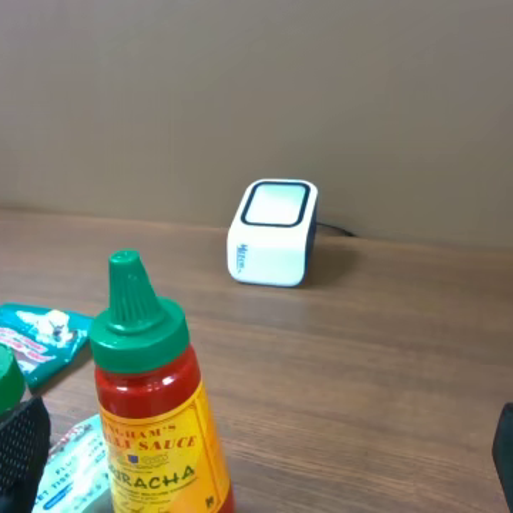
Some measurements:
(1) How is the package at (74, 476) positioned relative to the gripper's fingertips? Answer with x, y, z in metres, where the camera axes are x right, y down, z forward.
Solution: [-0.112, 0.091, 0.166]
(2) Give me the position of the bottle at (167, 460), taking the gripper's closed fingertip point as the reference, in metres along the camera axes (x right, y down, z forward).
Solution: [-0.045, 0.054, 0.103]
